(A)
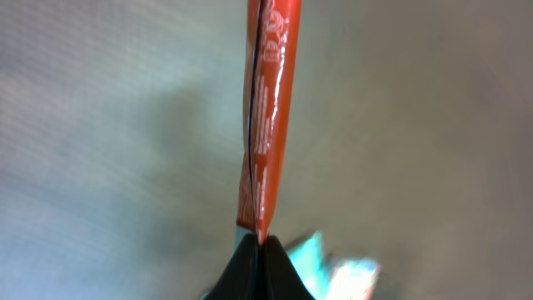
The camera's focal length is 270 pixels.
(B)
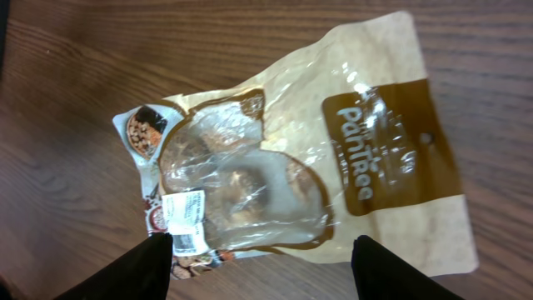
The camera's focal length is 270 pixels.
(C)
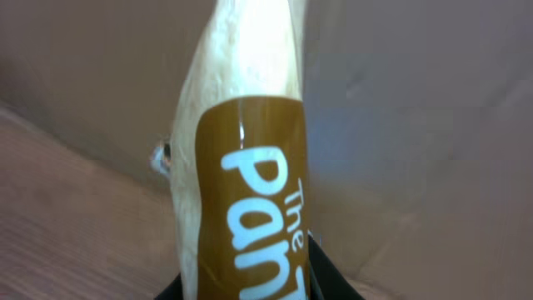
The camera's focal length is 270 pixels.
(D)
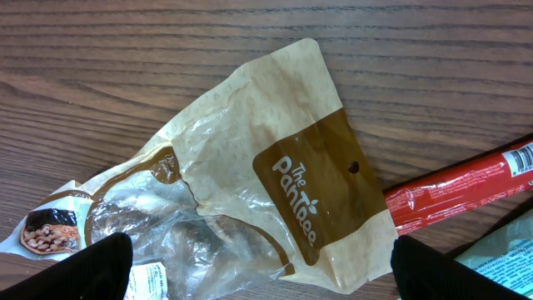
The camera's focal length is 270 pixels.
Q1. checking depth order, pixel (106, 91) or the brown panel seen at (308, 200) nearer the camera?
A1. That would be the brown panel seen at (308, 200).

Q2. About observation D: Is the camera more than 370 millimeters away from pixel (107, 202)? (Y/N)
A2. N

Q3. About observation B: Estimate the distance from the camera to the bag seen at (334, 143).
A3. I'd say 150 millimeters.

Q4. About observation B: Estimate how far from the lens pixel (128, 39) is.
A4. 268 millimeters, roughly.

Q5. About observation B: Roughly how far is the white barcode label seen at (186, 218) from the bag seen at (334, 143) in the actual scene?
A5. approx 122 millimeters

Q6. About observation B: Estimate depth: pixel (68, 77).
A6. Roughly 314 millimeters.

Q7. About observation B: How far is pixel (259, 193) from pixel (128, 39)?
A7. Close to 213 millimeters.

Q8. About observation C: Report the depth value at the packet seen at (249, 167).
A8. Estimated at 61 millimeters.

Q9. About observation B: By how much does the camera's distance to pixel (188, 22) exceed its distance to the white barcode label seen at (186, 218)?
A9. Around 34 millimeters, I think.

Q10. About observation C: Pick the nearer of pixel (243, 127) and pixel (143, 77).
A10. I'd say pixel (243, 127).

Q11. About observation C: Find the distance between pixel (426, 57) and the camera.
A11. I'd estimate 201 millimeters.

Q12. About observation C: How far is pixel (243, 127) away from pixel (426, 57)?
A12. approx 198 millimeters

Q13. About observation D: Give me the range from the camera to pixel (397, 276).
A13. That's 92 millimeters.

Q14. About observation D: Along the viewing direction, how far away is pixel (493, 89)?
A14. 150 millimeters.

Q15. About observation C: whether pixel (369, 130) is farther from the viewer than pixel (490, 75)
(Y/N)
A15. Y

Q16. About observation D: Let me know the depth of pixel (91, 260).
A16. The camera is 74 millimeters from pixel (91, 260).

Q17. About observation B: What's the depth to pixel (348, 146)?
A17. 148 millimeters or so.

